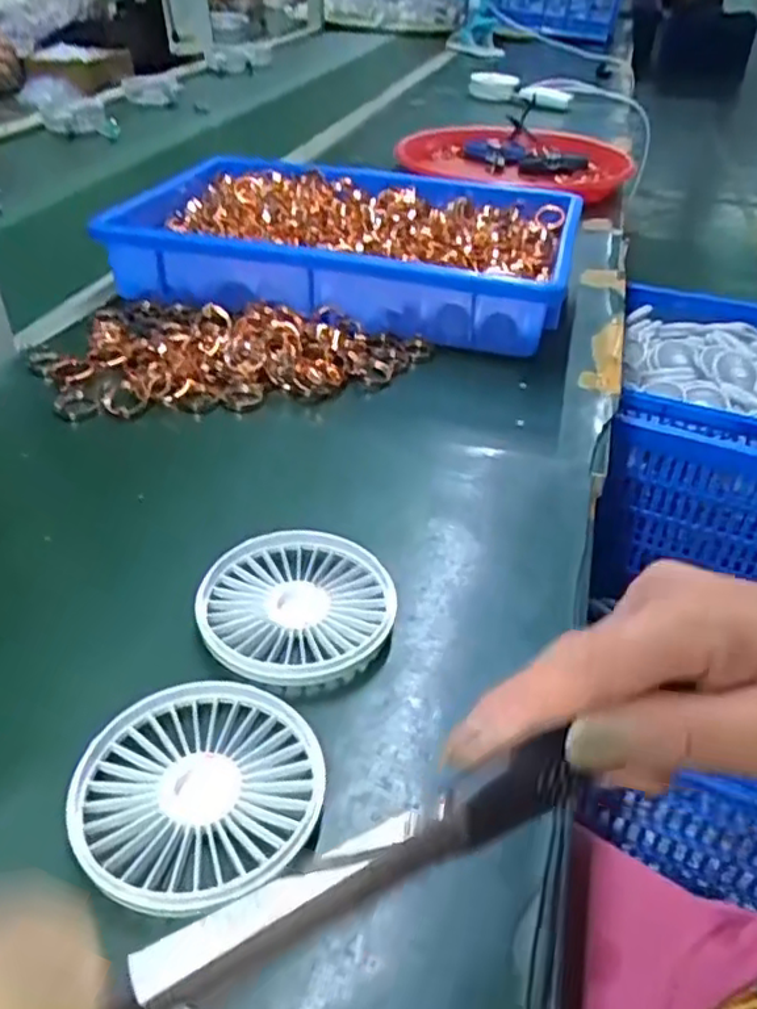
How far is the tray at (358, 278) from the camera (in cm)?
64.1
